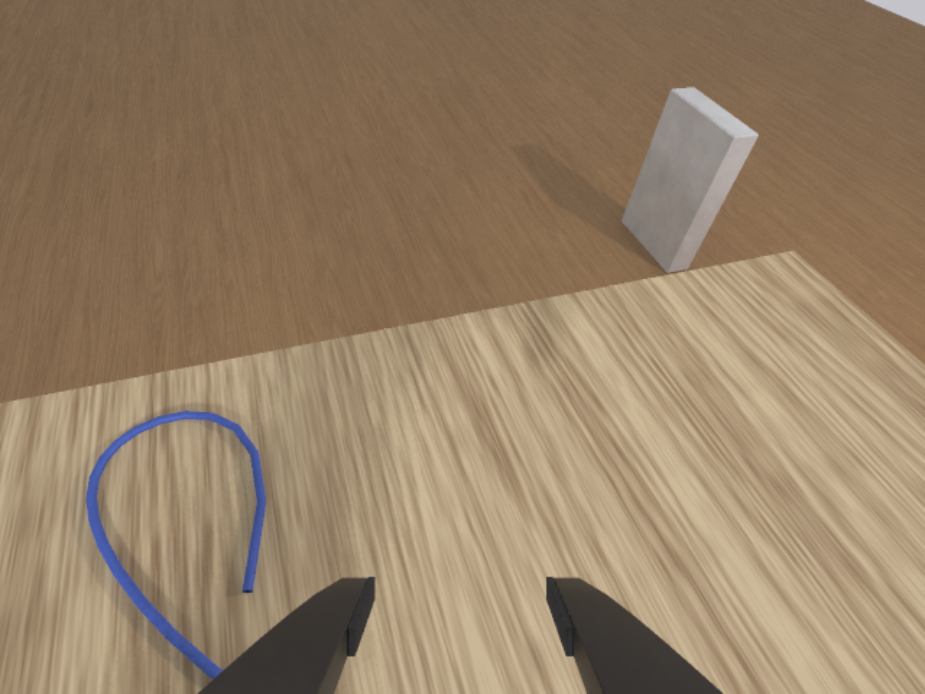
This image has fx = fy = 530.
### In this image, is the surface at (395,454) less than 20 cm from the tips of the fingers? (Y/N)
Y

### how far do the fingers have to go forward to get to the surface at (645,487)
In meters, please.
0.096

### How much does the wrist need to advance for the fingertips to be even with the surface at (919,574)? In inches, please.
3.1

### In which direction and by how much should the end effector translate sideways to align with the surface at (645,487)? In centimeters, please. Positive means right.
+8.7

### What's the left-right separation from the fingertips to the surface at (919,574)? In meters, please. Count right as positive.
+0.202

